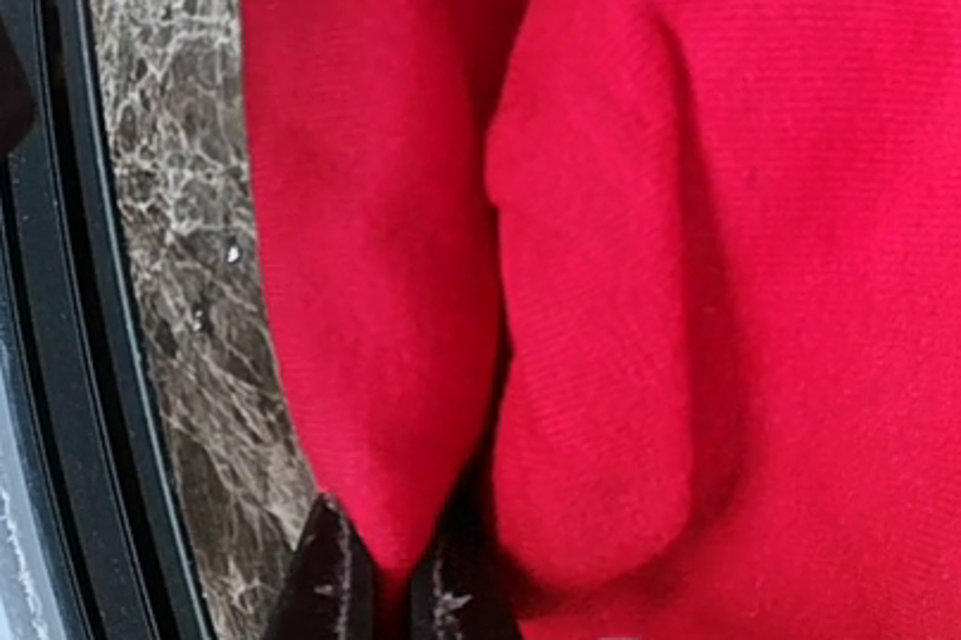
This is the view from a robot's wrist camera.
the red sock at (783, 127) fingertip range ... 5 centimetres
